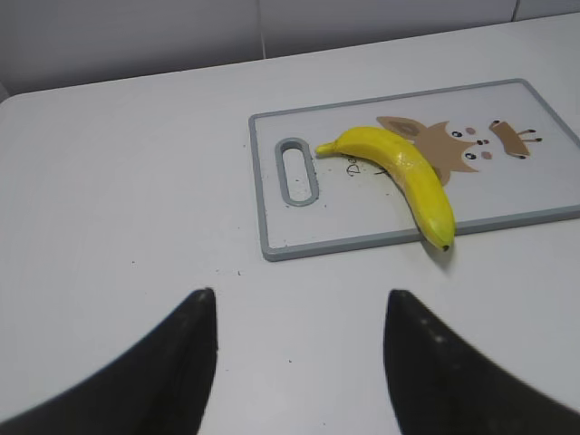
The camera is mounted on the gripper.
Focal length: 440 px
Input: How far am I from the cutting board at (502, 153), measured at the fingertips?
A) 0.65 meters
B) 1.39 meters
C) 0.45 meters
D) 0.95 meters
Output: C)
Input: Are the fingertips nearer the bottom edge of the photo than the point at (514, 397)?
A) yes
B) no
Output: B)
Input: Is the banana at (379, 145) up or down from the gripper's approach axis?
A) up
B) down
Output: B)
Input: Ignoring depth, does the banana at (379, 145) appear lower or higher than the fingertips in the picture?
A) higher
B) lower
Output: A)
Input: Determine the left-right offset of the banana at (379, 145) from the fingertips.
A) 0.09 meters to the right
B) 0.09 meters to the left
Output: A)
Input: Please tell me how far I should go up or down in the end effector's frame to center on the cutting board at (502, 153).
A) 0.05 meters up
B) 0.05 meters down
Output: B)
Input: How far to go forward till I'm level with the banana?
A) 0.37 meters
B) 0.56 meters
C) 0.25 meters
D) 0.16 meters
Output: A)
